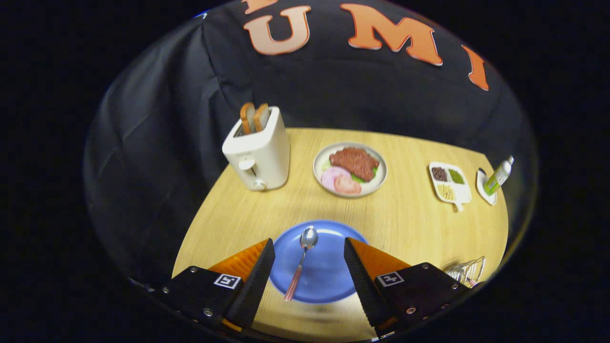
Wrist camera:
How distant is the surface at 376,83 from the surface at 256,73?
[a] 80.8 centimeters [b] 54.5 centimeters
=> [b] 54.5 centimeters
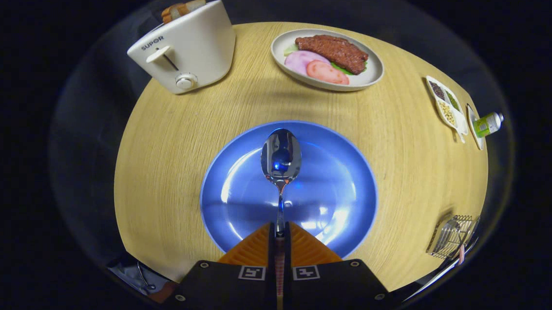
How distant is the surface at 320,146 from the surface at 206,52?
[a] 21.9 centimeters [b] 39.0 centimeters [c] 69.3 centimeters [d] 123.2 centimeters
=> [a] 21.9 centimeters
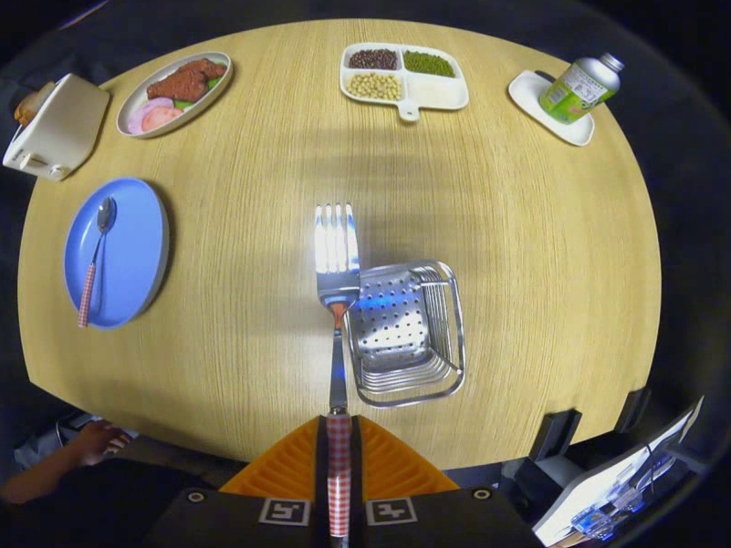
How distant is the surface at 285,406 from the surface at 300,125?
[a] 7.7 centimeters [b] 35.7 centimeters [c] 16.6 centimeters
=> [b] 35.7 centimeters
